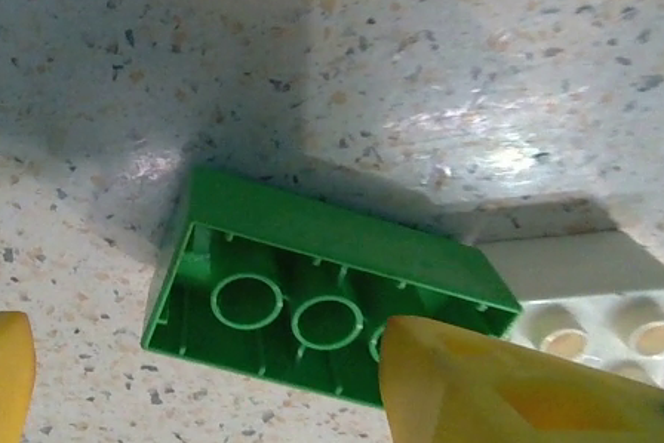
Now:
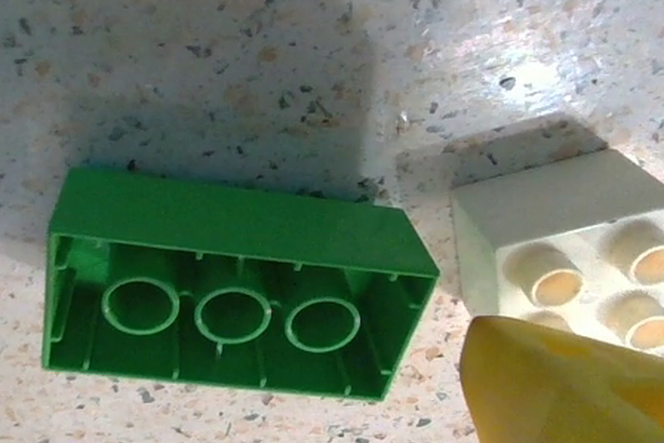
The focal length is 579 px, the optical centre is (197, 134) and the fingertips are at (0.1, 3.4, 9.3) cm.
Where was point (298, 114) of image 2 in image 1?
[354, 155]
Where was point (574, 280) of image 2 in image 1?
[580, 341]
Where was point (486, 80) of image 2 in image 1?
[524, 152]
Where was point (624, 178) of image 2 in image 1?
[630, 258]
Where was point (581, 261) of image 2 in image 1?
[588, 325]
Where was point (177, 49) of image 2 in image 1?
[260, 80]
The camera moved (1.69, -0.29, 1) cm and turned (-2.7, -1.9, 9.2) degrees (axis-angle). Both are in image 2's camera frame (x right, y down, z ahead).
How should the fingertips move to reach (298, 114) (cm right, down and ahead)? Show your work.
Same point in image 1: (354, 155)
Lens distortion: small
With the camera's turn undone = (354, 155) rotated by (2.7, 1.9, -9.2) degrees = (374, 101)
Shift in x = 374 - 298 = 76 px
Pixels from centre = 374 - 197 = 177 px
Depth = (focal length * move right - pixels from centre * move ahead) / shift = (579 * 1.69 - 177 * 1) / 76 = (978.51 - 177) / 76 = 801.51 / 76 = 10.5 cm
Right of the camera = (x - centre x) * depth / focal length = (298 - 197) * 10.5 / 579 = 1.8 cm
Down from the camera = (y - centre y) * depth / focal length = (114 - 134) * 10.5 / 579 = -0.4 cm
Offset = (right, down, depth) - fingertips = (1.8, -0.4, 10.5) - (0.1, 3.4, 9.3) = (1.7, -3.8, 1.2) cm
Between the fingers? no
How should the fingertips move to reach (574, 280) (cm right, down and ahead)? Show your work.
Same point in image 1: (580, 341)
Lens distortion: small
With the camera's turn undone = (580, 341) rotated by (2.7, 1.9, -9.2) degrees = (629, 250)
Shift in x = 629 - 574 = 55 px
Pixels from centre = 629 - 197 = 432 px
Depth = (focal length * move right - pixels from centre * move ahead) / shift = (579 * 1.69 - 432 * 1) / 55 = (978.51 - 432) / 55 = 546.51 / 55 = 9.9 cm
Right of the camera ≈ 6.6 cm
Down from the camera ≈ 2.6 cm
Offset = (right, down, depth) - fingertips = (6.6, 2.6, 9.9) - (0.1, 3.4, 9.3) = (6.5, -0.8, 0.6) cm
Between the fingers? no
